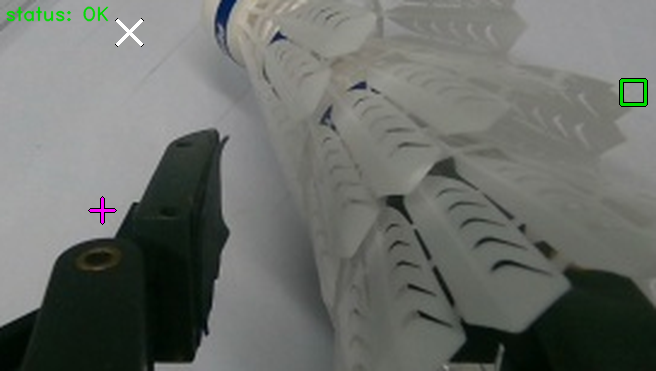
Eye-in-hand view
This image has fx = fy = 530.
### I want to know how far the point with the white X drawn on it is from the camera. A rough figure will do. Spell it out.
sixteen centimetres

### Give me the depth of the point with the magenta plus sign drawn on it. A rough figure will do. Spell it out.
fourteen centimetres

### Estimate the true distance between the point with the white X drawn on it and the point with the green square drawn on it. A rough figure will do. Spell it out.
fifteen centimetres

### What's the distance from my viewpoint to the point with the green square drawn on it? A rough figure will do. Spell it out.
fourteen centimetres

